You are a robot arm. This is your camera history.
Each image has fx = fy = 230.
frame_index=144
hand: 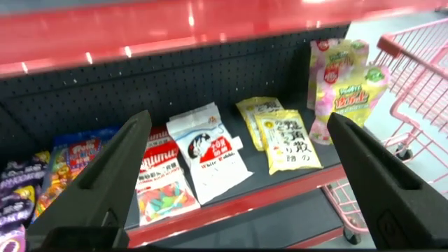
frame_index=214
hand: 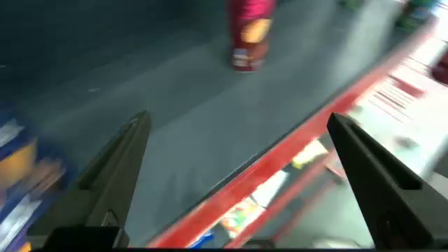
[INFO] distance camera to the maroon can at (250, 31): 14.8 inches
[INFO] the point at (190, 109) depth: 15.6 inches
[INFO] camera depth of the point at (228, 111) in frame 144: 27.0 inches
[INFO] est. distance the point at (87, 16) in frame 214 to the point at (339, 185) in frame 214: 51.2 inches
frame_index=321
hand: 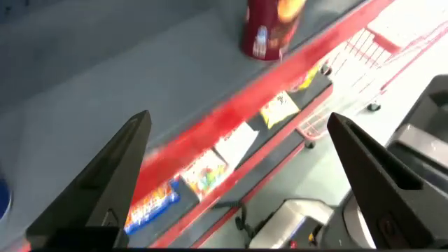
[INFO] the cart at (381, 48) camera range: 28.3 inches
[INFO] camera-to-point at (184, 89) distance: 10.6 inches
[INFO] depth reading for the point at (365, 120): 57.7 inches
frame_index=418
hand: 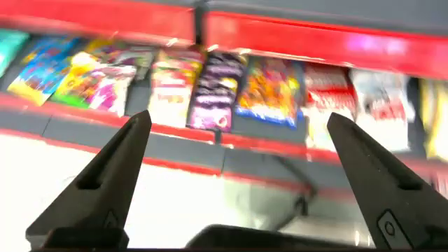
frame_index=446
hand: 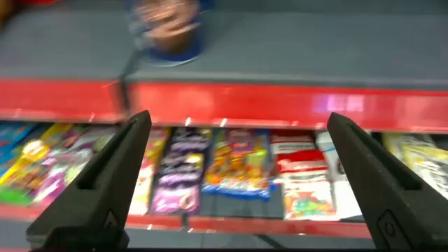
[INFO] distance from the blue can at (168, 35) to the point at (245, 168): 16.6 inches
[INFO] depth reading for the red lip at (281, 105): 8.4 inches
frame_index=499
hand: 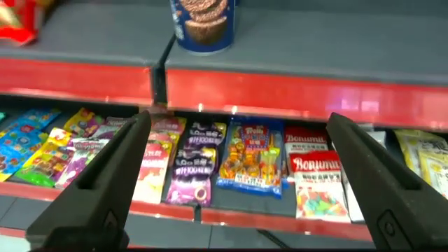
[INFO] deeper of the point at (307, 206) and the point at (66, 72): the point at (307, 206)
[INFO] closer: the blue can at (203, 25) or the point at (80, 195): the point at (80, 195)
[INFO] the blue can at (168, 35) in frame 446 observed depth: 8.1 inches
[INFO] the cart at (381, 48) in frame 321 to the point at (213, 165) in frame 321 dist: 25.4 inches
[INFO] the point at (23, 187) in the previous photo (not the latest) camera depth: 22.7 inches
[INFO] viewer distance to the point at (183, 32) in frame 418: 10.2 inches
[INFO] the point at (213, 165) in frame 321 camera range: 24.9 inches
